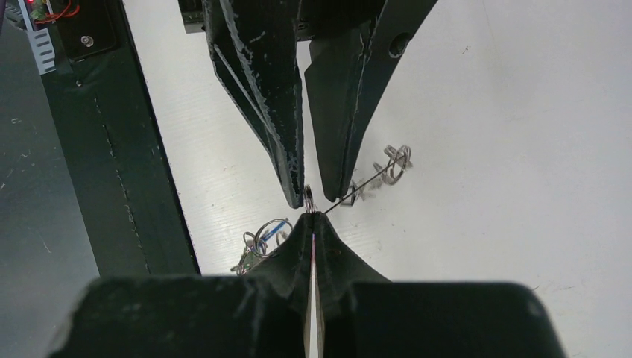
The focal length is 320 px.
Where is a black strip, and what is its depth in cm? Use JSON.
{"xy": [101, 111], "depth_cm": 42.2}
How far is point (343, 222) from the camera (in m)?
0.414
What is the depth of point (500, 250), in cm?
40.8
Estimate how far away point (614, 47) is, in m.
0.396
